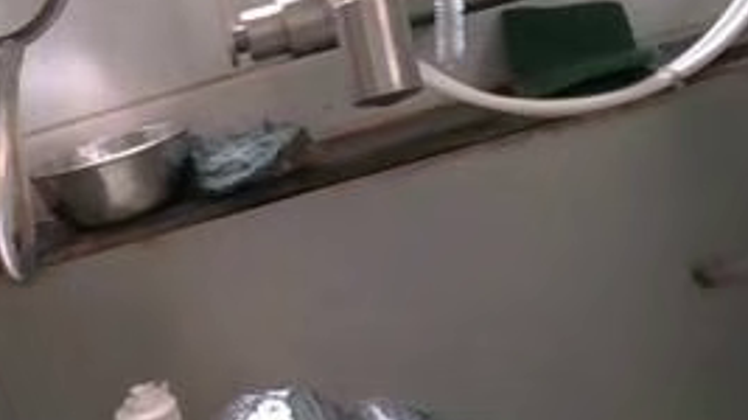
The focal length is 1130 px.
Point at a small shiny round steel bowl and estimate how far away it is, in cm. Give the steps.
Pixel: (116, 180)
Edge pixels: (48, 198), (183, 160)
Apparent size = sqrt((183 - 48)**2 + (198 - 160)**2) = 140 px
Actual size ~ 6.9 cm
Depth = focal length * actual size / apparent size = 1130 * 6.9 / 140 = 55.7 cm
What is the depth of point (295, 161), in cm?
56.0
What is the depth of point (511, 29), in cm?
58.1
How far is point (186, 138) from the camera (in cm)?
56.9
